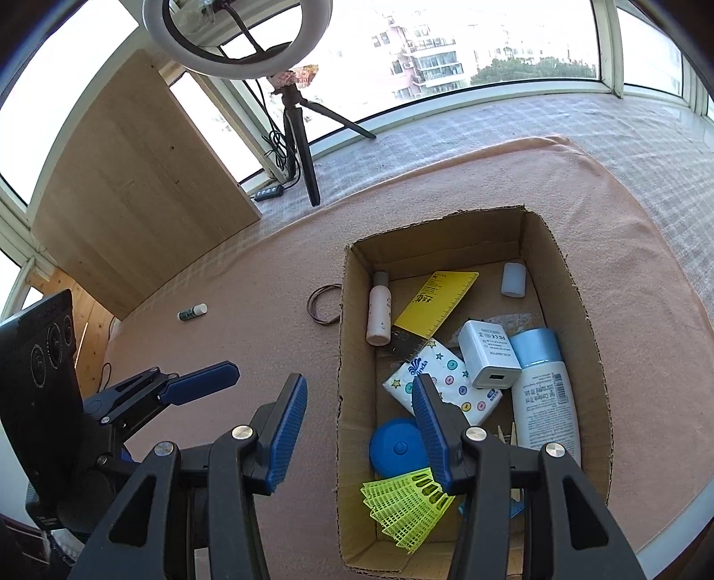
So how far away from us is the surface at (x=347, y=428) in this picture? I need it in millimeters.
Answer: About 175 millimeters.
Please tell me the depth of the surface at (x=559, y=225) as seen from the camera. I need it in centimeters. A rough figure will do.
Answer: About 23 centimeters.
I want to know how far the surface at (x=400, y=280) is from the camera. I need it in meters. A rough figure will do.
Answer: About 0.27 meters.
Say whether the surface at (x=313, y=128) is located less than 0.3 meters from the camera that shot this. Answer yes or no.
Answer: No.
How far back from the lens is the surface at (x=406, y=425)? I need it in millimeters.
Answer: About 194 millimeters.
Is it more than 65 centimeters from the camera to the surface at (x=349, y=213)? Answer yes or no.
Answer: No.
